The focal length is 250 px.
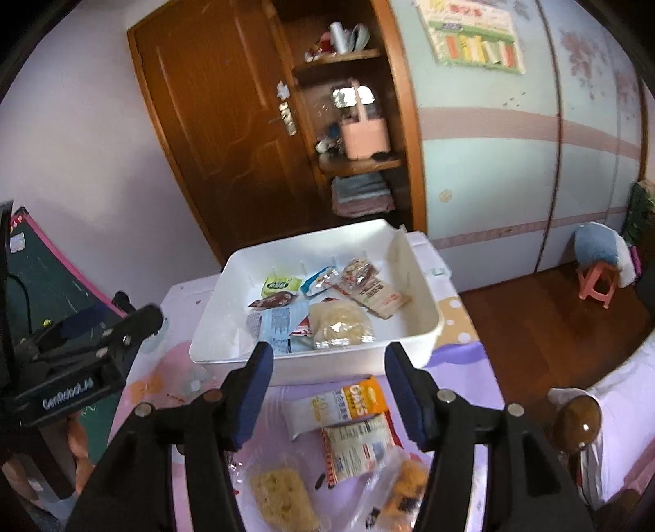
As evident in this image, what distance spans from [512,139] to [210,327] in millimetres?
1134

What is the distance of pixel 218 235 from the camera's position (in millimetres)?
1639

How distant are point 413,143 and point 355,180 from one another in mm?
591

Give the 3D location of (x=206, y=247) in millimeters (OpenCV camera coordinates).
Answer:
(-867, -246, 1624)

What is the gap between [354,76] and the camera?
2.956 feet

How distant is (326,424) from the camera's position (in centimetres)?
25.6

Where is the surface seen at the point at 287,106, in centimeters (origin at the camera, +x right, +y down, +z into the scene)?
(-21.7, -95.6, 110.6)

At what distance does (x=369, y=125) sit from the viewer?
2.632 ft

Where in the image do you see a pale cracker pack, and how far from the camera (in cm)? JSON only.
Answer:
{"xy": [339, 325], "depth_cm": 25.8}

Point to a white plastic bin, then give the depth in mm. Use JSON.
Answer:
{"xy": [212, 348], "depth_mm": 337}

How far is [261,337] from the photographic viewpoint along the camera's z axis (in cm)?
34.9

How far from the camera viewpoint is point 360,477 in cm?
21.1

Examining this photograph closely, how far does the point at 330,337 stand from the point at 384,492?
0.170m

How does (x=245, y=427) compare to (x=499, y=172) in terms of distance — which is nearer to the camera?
(x=245, y=427)

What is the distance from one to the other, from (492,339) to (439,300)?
86.9cm

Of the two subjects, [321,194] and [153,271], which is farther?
[321,194]

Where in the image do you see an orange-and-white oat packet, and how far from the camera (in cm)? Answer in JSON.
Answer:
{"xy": [339, 405], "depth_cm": 26.9}

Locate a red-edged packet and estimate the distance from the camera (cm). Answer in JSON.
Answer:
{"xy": [358, 448], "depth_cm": 22.5}

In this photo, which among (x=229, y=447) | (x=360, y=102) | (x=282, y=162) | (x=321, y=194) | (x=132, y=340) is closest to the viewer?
(x=229, y=447)

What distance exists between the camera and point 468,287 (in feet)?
3.831

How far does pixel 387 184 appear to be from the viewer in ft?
3.820
